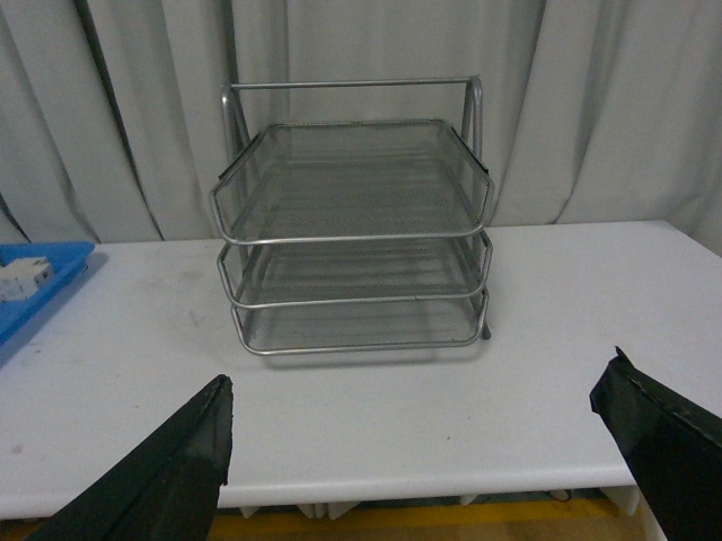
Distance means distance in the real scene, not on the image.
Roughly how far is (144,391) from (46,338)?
186mm

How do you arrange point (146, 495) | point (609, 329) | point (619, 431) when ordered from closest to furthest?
point (146, 495), point (619, 431), point (609, 329)

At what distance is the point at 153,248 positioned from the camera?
76.0 centimetres

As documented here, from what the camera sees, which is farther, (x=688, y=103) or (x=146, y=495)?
(x=688, y=103)

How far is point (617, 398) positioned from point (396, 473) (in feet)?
1.069

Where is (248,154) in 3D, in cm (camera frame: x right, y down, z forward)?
(-13.8, -14.9, 55.0)

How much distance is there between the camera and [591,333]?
1.788 ft

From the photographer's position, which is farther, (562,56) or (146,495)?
(562,56)

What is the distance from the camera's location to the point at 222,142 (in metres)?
0.652

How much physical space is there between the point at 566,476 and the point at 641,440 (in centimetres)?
34.9

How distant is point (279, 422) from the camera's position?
436mm

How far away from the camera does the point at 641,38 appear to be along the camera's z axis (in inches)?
23.50

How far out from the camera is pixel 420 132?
699 millimetres

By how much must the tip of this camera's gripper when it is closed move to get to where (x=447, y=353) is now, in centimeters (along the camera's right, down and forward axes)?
(9.1, 6.7, 41.8)

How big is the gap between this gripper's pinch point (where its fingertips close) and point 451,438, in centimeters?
34.7

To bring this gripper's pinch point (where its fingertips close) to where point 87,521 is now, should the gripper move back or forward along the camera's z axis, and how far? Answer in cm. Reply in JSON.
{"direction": "back", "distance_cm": 3.9}

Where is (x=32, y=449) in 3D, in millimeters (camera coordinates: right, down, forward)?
(-307, 162, 415)

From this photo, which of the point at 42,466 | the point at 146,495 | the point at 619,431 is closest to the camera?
the point at 146,495

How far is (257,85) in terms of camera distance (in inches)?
23.52

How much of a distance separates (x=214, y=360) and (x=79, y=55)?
455 mm

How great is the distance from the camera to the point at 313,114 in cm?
68.1

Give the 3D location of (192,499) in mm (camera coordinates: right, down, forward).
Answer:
(-30, 40, 80)

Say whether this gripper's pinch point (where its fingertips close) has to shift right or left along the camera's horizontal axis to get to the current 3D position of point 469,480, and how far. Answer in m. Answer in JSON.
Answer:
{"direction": "right", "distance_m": 0.084}

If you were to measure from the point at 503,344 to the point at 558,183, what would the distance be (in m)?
0.340

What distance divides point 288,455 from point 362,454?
67mm

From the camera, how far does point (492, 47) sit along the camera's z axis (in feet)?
2.063

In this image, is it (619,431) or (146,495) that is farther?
(619,431)
